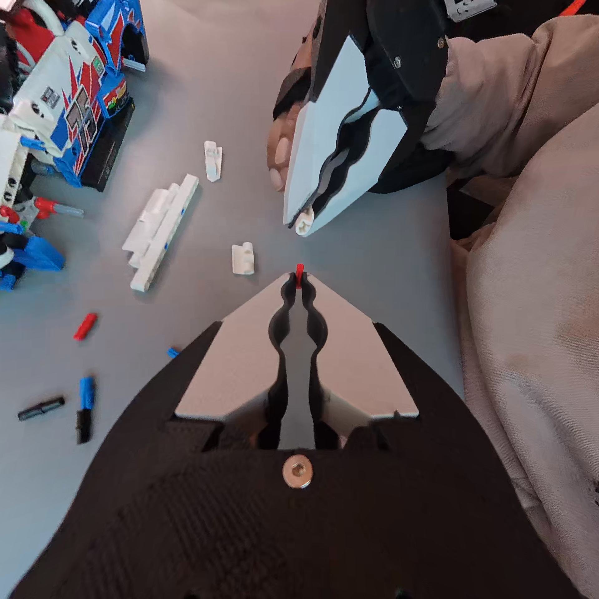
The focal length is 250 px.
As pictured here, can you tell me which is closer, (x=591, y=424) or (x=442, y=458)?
(x=442, y=458)

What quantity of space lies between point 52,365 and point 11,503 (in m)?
0.060

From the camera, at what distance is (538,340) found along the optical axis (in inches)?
6.28

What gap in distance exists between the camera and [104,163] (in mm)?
181

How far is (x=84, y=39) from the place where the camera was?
0.553 ft

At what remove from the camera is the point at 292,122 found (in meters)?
0.156

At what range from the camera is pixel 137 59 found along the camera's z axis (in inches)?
9.06

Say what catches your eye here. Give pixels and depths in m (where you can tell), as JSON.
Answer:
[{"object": "grey table", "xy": [226, 81], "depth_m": 0.263}, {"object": "long white assembly", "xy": [160, 233], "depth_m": 0.173}, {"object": "small red pin", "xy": [299, 275]}]

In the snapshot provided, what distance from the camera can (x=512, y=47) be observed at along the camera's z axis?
0.854 ft

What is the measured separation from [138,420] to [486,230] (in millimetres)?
313

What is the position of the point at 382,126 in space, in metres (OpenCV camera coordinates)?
(0.052, -0.109, 0.159)

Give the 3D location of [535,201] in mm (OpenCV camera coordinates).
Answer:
(177, -74, 189)

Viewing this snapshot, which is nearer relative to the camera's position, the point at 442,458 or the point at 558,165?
the point at 442,458

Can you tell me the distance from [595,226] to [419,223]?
0.436 feet

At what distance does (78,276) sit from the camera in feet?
0.507

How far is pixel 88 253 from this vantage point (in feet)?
0.529

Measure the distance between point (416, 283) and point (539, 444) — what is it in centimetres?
13.7

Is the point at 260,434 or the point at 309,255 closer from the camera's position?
the point at 260,434
